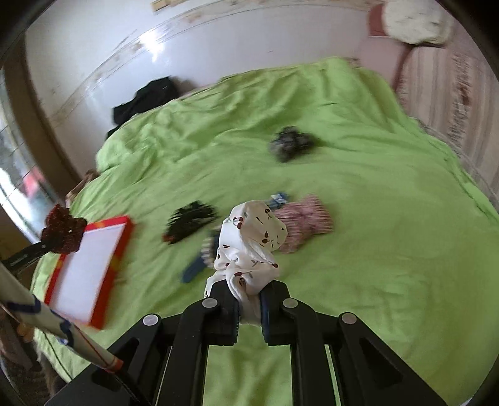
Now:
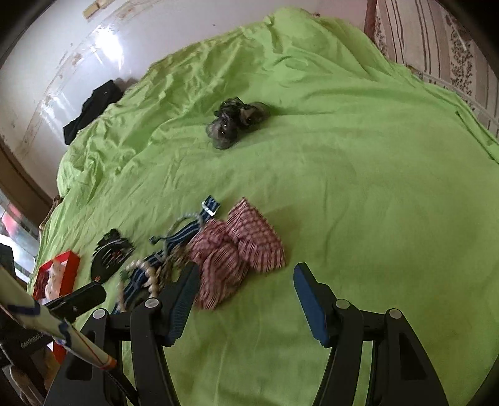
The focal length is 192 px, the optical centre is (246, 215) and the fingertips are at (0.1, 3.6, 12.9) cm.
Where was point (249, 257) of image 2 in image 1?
[315, 223]
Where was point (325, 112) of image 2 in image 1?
[354, 150]
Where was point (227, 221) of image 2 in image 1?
[301, 204]
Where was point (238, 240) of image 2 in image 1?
[307, 214]
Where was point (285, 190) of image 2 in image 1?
[329, 195]
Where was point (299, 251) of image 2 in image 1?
[341, 226]
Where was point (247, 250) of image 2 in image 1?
[313, 220]
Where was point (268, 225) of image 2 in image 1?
[325, 208]
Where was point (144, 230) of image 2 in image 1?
[224, 206]
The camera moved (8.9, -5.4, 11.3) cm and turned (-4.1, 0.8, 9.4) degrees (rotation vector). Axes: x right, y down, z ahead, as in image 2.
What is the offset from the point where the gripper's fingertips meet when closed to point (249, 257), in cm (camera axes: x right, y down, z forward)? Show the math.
Match in image 1: (315, 223)
Lens distortion: too large to triangulate
Estimated depth ~ 14.1 cm
Right of the camera = (x - centre x) * depth / focal length = (249 - 246) * 14.1 / 192 = 0.2 cm
Down from the camera = (y - centre y) * depth / focal length = (257 - 215) * 14.1 / 192 = 3.1 cm
Offset = (right, down, depth) - fingertips = (0.2, 3.1, 14.1) - (0.1, 3.6, 12.9) = (0.1, -0.5, 1.2) cm
Would the fingertips close on that exact spot? maybe
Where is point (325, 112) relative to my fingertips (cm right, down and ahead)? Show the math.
Match in image 1: (354, 150)
Lens distortion: too large to triangulate
Estimated depth ~ 23.5 cm
Right of the camera ~ 11.6 cm
Down from the camera ~ -15.2 cm
Offset = (right, down, depth) - fingertips = (11.6, -15.2, 23.5) - (0.1, 3.6, 12.9) = (11.5, -18.8, 10.6) cm
Would the fingertips close on that exact spot? no
